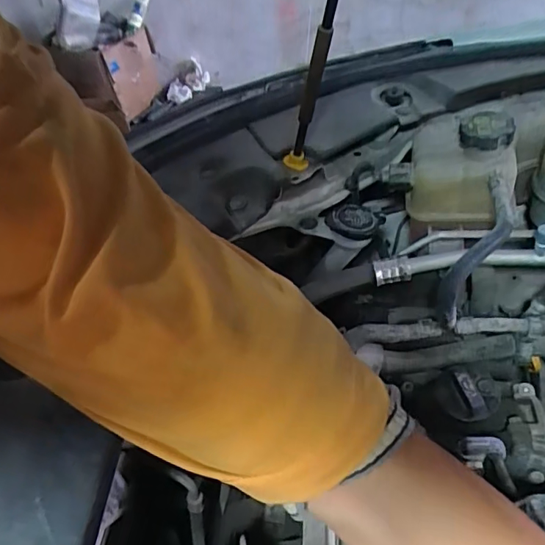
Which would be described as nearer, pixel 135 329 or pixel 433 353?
pixel 135 329

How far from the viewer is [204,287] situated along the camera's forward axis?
0.188 metres

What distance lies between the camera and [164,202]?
19.6 cm

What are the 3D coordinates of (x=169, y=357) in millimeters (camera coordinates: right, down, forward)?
(-38, 31, 183)

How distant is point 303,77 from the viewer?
2.027 ft

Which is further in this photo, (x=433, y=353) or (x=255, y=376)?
(x=433, y=353)

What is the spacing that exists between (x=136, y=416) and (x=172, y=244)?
0.074 meters

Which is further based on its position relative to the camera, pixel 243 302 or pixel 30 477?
pixel 30 477

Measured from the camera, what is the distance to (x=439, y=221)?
55.9cm

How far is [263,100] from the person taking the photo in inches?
24.78

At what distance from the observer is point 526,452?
0.418 meters

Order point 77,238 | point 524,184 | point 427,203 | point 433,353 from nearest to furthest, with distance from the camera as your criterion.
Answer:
1. point 77,238
2. point 433,353
3. point 427,203
4. point 524,184

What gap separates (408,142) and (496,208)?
0.174 metres

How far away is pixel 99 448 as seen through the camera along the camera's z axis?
0.345 m

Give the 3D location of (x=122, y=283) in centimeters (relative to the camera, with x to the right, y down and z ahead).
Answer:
(-5.3, 0.4, 17.5)

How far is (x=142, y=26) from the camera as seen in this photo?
154.6cm

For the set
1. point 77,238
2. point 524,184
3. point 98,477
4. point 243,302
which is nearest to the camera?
point 77,238

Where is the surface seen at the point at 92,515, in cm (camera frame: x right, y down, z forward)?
(-11.4, 15.4, 31.7)

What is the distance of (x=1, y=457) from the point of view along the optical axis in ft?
1.134

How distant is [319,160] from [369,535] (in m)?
0.416

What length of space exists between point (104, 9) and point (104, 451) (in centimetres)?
154.0

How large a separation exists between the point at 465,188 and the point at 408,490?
0.393 metres

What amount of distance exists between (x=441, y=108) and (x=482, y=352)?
279 millimetres
